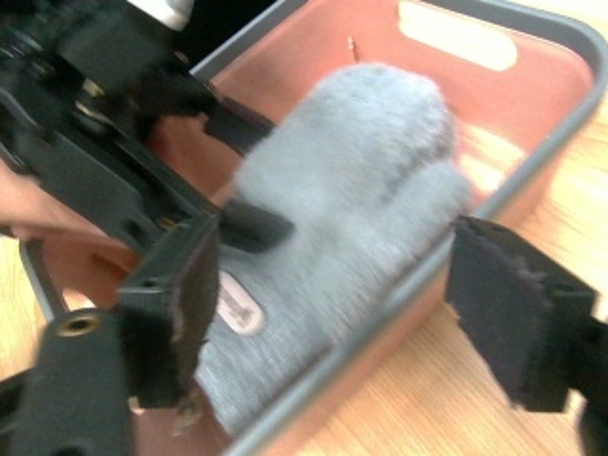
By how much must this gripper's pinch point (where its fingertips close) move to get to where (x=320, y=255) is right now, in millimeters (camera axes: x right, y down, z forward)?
(1, 4, 82)

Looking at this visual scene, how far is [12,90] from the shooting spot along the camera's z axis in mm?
136

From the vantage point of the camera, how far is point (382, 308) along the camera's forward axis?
0.480 feet

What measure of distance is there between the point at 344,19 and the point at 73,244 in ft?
0.762

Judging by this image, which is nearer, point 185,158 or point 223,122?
point 223,122

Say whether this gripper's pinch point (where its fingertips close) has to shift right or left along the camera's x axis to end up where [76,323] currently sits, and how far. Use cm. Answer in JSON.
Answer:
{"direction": "left", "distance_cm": 4.4}

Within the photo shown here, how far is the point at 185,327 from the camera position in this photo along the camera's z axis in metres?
0.076

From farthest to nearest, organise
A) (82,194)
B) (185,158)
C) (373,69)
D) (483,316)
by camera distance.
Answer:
(185,158) → (373,69) → (82,194) → (483,316)

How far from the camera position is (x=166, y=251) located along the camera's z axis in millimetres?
83

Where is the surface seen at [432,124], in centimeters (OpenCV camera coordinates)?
(6.7, -5.4, 21.7)

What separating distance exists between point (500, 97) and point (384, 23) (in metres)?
0.091

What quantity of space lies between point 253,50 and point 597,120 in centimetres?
22.0

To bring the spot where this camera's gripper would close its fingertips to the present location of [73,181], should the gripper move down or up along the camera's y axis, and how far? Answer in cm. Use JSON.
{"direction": "up", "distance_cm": 2.6}

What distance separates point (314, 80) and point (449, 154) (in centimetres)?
13.5

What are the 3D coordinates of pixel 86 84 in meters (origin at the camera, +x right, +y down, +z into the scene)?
(-0.083, -0.054, 0.153)

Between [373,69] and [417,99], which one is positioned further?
[373,69]

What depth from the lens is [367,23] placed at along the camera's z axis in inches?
11.16

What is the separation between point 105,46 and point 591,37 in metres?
0.196

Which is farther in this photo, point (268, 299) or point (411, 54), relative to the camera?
point (411, 54)

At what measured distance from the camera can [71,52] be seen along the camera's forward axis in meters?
0.135

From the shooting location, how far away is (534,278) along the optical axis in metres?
0.076

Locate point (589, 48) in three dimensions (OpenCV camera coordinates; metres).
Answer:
(0.124, -0.078, 0.181)

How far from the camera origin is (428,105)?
0.222m

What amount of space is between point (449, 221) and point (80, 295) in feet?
0.662

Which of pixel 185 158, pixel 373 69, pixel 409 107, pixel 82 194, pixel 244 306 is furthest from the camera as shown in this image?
pixel 185 158

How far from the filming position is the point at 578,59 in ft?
0.623

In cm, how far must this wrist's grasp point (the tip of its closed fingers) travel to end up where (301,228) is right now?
8.6
